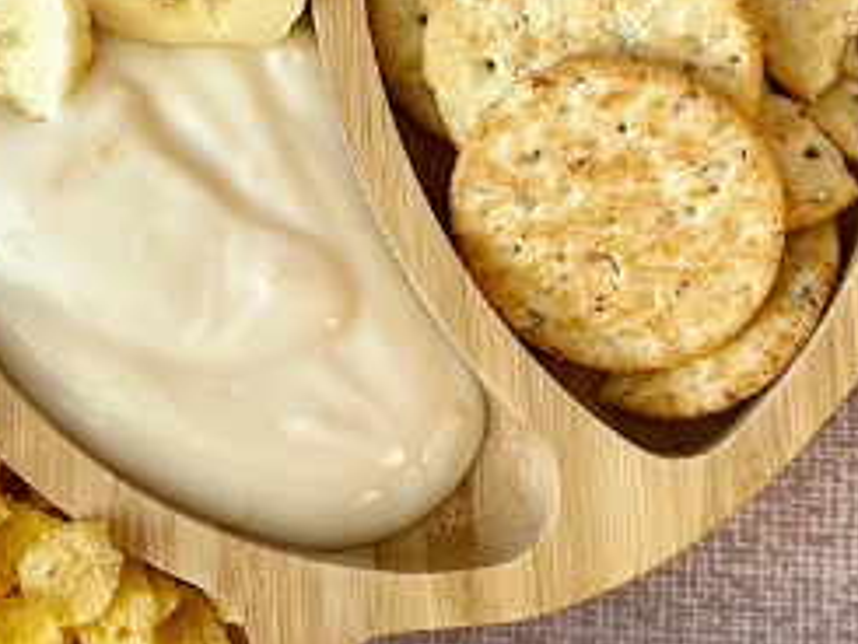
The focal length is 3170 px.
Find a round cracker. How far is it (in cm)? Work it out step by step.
Pixel: (618, 215)
Edges: (464, 152), (775, 278)
Span in the image = sqrt((775 - 464)^2 + (278 - 152)^2) = 336 px
True span ≈ 4.7 cm
Distance = focal length * true span / span in the image = 3170 * 4.7 / 336 = 44.3 cm
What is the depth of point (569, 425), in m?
0.448
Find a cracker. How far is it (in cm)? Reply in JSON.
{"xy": [583, 5], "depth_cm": 44.3}
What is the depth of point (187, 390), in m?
0.447
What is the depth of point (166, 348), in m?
0.447
